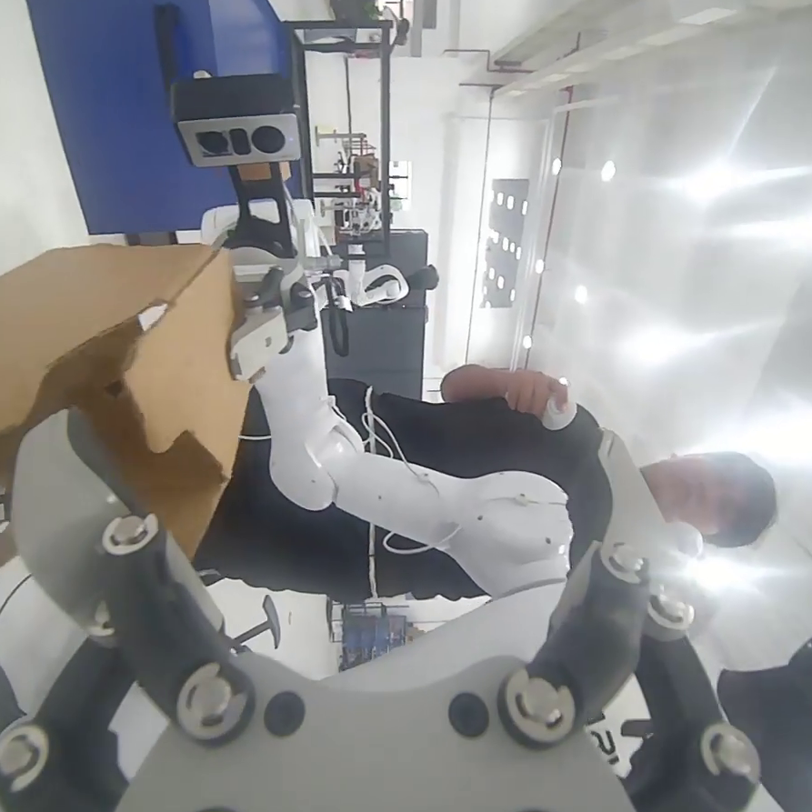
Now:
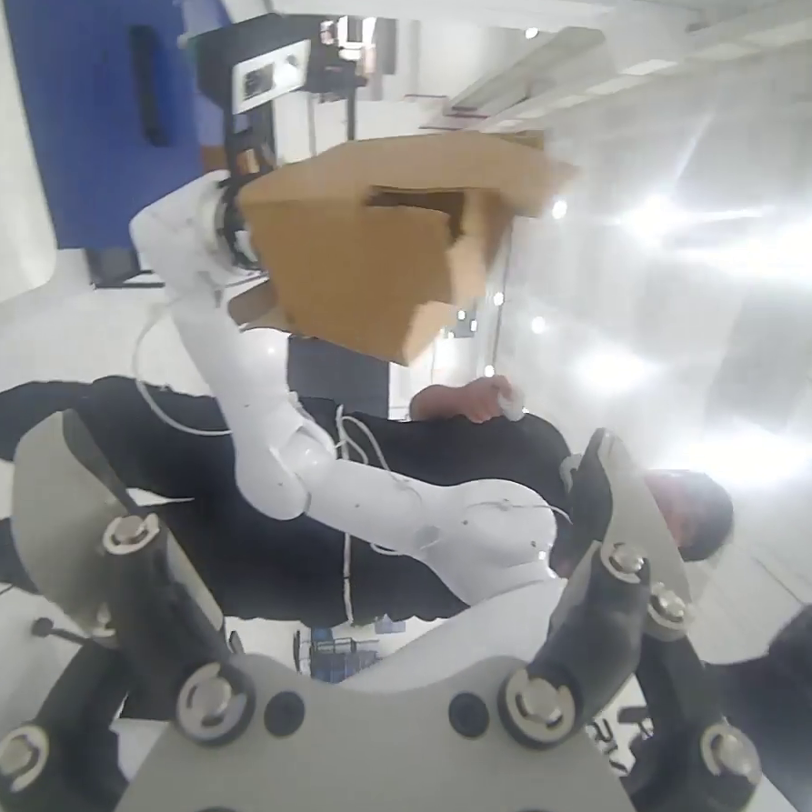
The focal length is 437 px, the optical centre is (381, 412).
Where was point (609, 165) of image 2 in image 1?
[663, 122]
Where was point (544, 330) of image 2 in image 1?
[586, 301]
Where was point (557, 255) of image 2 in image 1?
[604, 219]
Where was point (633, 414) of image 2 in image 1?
[678, 391]
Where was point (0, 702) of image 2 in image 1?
[54, 654]
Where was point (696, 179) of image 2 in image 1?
[757, 137]
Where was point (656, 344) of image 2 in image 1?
[707, 315]
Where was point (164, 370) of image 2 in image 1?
hidden
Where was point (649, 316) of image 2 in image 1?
[701, 286]
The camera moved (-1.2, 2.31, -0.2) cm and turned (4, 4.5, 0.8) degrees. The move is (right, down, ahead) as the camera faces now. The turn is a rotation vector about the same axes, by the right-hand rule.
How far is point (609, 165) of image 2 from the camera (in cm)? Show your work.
In image 1: (663, 122)
Lens distortion: too large to triangulate
Estimated depth ≈ 538.9 cm
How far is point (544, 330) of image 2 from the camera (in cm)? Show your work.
In image 1: (586, 301)
Lens distortion: small
With the camera's turn undone = (586, 301) rotated by (-4, -4.5, -0.8) degrees = (542, 334)
Shift in y = 334 - 330 = 4 px, too small to triangulate
Estimated depth ≈ 643.6 cm
